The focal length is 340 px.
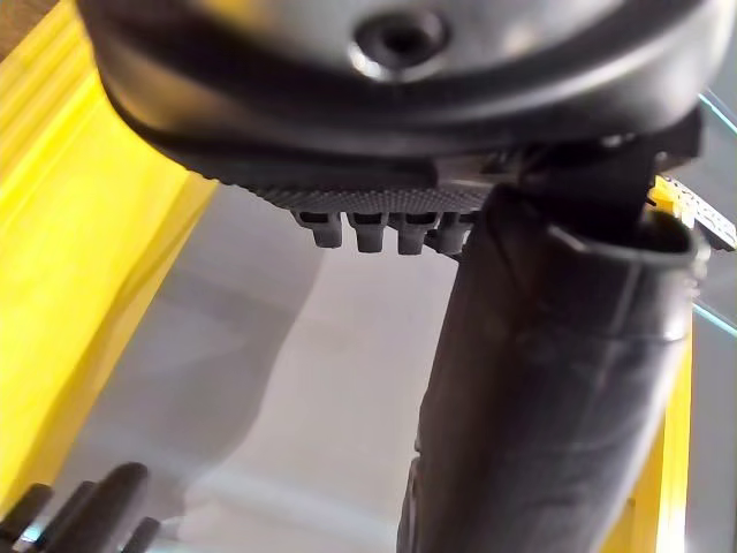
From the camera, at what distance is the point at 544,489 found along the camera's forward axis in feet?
0.183

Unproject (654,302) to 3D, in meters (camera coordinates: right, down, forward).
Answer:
(0.035, 0.001, 0.044)

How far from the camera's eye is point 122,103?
0.164 feet

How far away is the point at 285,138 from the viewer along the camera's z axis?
0.050m

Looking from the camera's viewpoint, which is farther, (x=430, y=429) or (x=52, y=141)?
(x=52, y=141)

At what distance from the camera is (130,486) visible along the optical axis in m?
0.114

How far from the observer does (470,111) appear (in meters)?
0.046

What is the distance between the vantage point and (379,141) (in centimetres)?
4.9

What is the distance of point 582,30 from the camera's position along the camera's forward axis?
0.134 feet

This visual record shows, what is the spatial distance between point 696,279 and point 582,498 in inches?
1.46

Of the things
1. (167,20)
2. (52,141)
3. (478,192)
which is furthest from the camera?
(52,141)

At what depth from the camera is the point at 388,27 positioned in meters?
0.042

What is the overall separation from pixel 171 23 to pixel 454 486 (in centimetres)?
8.1

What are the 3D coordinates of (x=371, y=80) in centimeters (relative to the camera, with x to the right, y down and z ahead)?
(-0.2, -2.8, 4.5)

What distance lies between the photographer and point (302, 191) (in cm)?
6.6

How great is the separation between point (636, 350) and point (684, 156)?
0.028m

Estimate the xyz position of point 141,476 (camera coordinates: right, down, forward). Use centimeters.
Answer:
(-8.4, 6.2, 12.0)

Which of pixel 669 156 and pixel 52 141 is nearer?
pixel 669 156

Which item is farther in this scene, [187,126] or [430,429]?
[430,429]

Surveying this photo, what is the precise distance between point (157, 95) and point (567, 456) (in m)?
0.078

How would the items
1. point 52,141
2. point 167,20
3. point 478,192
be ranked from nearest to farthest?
point 167,20
point 478,192
point 52,141

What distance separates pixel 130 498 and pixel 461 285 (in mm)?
127

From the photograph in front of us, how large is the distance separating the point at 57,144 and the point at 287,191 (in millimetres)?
247
